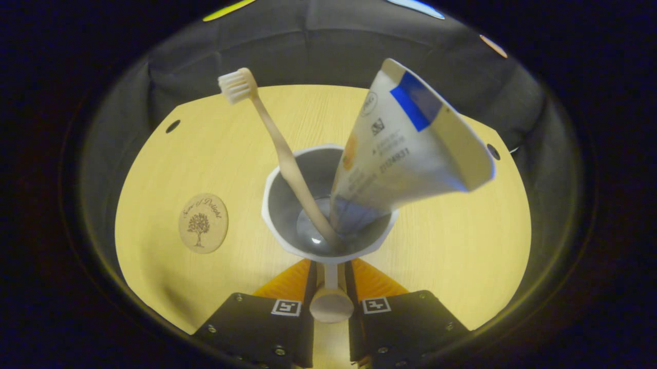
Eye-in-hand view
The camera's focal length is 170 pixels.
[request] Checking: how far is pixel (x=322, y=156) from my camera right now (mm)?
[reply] 118 millimetres.
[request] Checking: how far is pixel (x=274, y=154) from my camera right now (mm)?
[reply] 219 millimetres.
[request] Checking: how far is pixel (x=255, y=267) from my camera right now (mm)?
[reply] 150 millimetres.
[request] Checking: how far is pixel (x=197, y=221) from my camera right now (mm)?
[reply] 164 millimetres.
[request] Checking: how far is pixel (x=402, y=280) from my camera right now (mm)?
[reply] 146 millimetres.
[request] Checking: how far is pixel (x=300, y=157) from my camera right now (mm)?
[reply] 111 millimetres.
